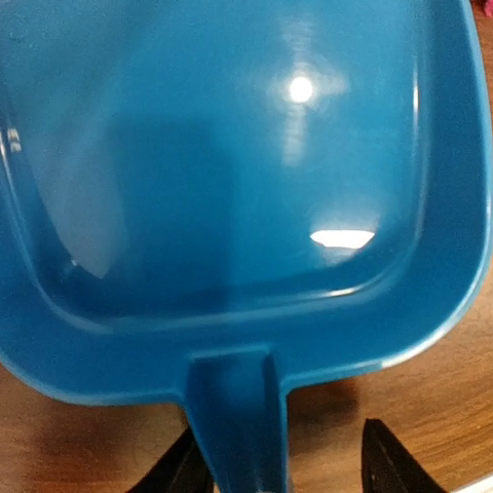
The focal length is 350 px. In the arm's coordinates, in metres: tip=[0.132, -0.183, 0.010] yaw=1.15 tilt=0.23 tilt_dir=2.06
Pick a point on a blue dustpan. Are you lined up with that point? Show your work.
Blue dustpan: at (222, 204)
Spot straight below the gripper: (286, 425)
Error right in the image ≈ -0.016 m
Error up in the image ≈ 0.067 m
Image right, in the arm's axes = (cos(yaw), sin(yaw)) = (cos(1.15), sin(1.15)) = (0.408, 0.913)
Image up, in the arm's axes = (-sin(yaw), cos(yaw)) = (-0.913, 0.408)
Move = error right × image right + error up × image up = -0.016 × (0.408, 0.913) + 0.067 × (-0.913, 0.408) = (-0.068, 0.013) m
Goal = tip + move = (0.132, -0.183) + (-0.068, 0.013) = (0.064, -0.170) m
Length of the move = √((-0.068)² + 0.013²) = 0.069 m
Lined up (within 0.02 m)? 0.069 ≥ 0.02, so no
